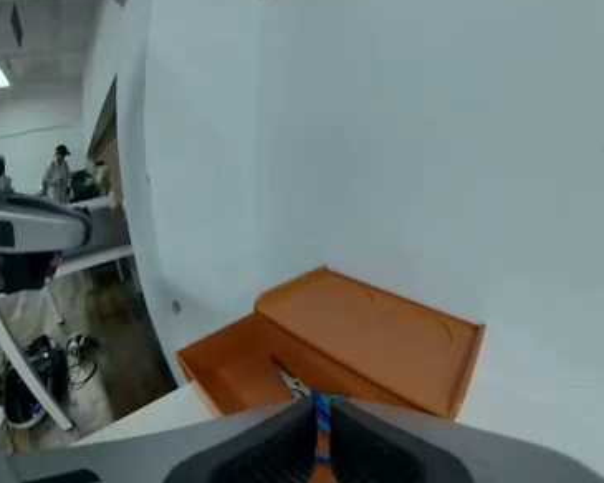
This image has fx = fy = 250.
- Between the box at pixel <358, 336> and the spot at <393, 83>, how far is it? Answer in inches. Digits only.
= 13.0
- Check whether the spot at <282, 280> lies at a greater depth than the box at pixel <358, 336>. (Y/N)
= Y
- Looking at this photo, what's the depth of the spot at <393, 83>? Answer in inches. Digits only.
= 11.8
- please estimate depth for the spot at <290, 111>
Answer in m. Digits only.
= 0.427
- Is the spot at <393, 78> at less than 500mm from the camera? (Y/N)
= Y
